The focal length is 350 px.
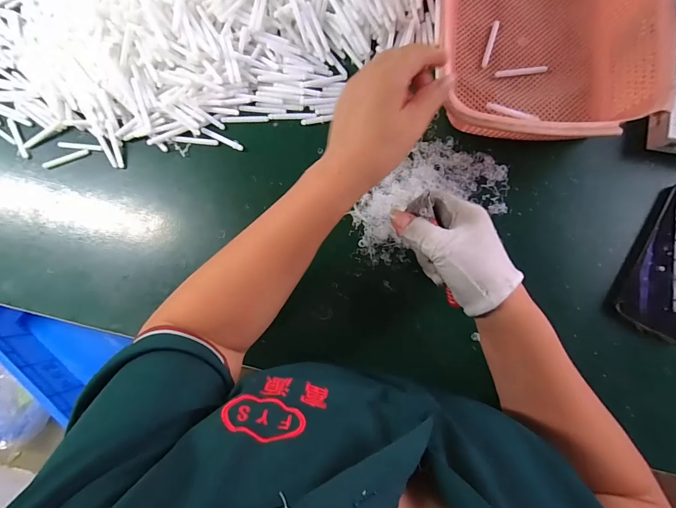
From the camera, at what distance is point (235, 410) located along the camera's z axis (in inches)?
8.28

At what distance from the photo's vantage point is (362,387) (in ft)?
0.86

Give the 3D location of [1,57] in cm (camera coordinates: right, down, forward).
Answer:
(-43.9, -25.6, 45.6)

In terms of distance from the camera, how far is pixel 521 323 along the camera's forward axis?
0.28 m

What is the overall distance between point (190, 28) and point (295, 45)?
122 mm

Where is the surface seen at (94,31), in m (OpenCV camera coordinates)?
(-0.286, -0.261, 0.411)

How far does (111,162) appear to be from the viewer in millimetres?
432

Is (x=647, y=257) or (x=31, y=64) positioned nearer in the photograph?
(x=647, y=257)

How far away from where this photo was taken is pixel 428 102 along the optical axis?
0.29 m

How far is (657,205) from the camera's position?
1.254 ft

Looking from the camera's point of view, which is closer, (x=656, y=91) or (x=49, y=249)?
(x=656, y=91)

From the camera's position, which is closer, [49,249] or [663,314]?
[663,314]

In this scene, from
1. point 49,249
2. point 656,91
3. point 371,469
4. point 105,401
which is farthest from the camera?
point 49,249

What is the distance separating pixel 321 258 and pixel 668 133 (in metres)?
0.39

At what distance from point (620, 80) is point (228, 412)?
491mm

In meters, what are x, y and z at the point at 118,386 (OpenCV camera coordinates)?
(-0.150, 0.090, 0.238)

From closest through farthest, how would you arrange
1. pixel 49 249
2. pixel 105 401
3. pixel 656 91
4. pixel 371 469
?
pixel 371 469, pixel 105 401, pixel 656 91, pixel 49 249

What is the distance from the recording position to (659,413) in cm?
35.7

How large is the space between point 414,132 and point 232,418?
0.802 ft

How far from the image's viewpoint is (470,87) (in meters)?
0.41

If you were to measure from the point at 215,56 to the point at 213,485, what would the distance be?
1.406 feet

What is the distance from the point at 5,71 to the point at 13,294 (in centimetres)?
29.1

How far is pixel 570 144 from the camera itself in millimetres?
392
